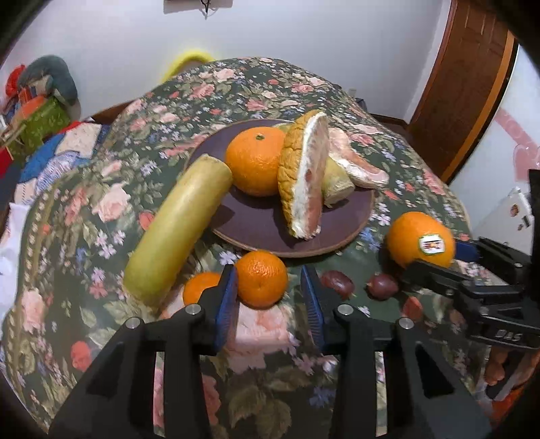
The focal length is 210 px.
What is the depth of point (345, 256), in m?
0.16
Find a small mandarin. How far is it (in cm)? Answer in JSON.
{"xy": [262, 284], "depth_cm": 12.1}
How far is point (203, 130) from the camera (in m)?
0.32
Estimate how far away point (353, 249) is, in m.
0.17
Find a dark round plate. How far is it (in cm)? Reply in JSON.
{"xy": [363, 216], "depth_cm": 17.7}
